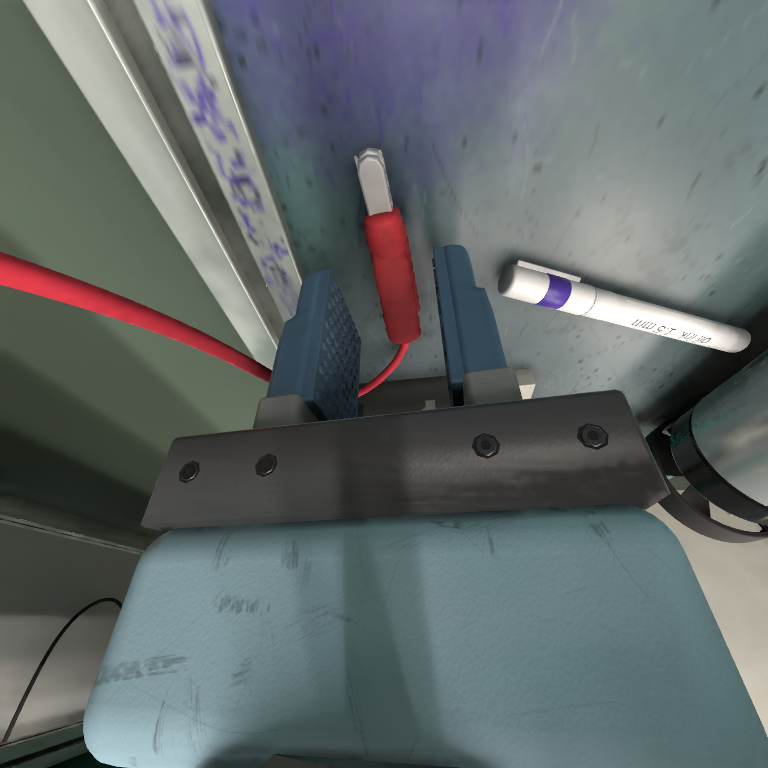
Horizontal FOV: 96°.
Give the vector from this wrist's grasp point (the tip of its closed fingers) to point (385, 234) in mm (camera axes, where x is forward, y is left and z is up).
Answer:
(-9, 2, 20)

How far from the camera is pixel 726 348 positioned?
6.71 inches

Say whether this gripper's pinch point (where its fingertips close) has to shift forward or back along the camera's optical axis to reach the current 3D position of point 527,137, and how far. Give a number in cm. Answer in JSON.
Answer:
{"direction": "back", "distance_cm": 2.1}

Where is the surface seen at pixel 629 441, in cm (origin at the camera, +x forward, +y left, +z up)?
(5.7, -4.1, -1.0)

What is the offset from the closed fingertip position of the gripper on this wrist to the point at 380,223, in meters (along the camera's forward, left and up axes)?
(-0.012, 0.004, 0.023)

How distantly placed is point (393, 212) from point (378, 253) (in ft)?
0.05

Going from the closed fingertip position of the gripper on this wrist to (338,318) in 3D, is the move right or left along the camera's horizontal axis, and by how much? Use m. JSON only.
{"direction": "left", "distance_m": 0.018}

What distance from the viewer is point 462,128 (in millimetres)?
105

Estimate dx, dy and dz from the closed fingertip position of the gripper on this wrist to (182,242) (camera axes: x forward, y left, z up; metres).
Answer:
(0.004, 0.080, 0.023)

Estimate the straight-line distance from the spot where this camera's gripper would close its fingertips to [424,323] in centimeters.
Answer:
4.9

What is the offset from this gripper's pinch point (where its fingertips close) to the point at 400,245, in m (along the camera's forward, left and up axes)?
(-0.004, -0.003, 0.019)

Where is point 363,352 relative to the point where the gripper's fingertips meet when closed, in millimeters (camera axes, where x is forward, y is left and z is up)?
(64, 14, -13)

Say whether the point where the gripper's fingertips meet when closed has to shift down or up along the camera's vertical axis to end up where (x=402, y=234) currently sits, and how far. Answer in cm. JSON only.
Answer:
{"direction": "up", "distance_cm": 2.2}

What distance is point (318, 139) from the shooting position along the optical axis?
0.351 feet

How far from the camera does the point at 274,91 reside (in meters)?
0.10

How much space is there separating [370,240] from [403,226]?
0.041 feet

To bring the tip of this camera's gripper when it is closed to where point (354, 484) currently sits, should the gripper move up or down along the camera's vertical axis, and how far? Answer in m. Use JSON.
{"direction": "down", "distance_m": 0.049}

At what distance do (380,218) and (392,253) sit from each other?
0.49 inches

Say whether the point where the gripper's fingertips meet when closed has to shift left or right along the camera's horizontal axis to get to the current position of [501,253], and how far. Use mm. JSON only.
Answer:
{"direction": "right", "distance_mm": 45}

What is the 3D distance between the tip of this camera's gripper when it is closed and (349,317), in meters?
0.02
